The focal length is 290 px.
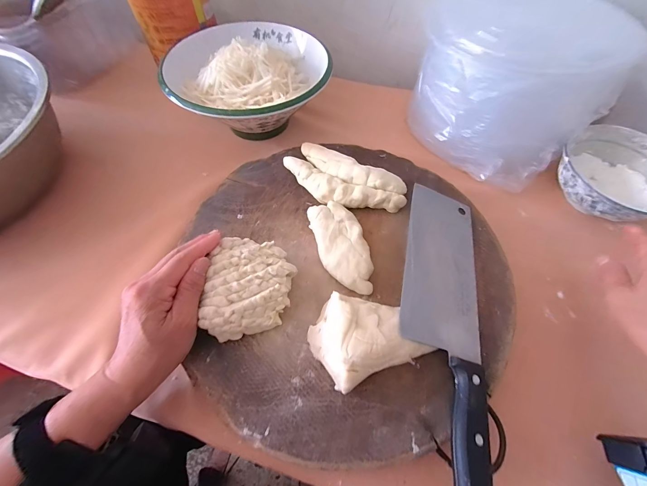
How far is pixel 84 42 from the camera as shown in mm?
529

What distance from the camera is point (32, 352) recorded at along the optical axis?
294 millimetres

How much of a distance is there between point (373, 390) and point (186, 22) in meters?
0.59

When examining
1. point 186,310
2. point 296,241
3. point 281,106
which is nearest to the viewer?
point 186,310

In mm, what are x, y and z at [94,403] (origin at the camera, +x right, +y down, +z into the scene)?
(-172, 121, 214)

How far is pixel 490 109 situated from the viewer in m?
0.35

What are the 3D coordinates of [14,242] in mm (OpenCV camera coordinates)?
(-396, -1, 365)

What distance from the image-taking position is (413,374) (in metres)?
0.25

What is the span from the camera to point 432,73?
39.9 cm

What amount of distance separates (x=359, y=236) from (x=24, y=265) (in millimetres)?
407

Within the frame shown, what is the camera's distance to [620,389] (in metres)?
0.27

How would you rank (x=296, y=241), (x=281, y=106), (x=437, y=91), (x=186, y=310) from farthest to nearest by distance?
(x=437, y=91) → (x=281, y=106) → (x=296, y=241) → (x=186, y=310)

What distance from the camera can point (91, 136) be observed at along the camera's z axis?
0.44 m

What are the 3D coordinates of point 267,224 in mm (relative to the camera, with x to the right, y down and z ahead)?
(-66, -22, 334)

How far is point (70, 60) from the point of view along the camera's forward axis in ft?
1.70

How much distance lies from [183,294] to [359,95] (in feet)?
1.59

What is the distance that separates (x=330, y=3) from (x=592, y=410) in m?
0.68

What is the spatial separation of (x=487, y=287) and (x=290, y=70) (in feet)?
1.28

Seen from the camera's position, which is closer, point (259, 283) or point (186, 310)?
point (186, 310)

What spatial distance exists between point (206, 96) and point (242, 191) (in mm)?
151

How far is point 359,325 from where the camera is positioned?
0.24 metres

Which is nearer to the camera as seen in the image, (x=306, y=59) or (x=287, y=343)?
(x=287, y=343)
